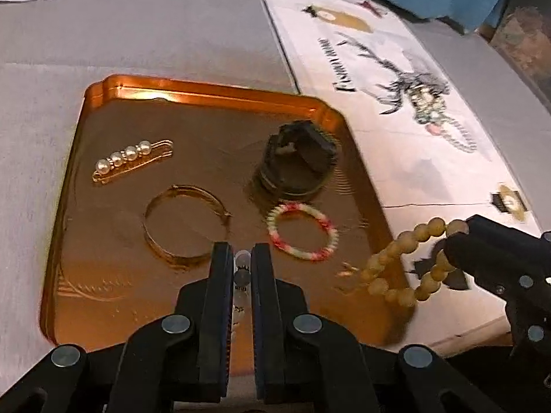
[request] Suppose the pearl hair clip and the green-black watch trade spots. Would the pearl hair clip then be the one farther left in the image?
[reply] no
[request] Numbering the items starting from the image's right edge, which gets number 1, the pearl hair clip or the green-black watch?
[reply] the green-black watch
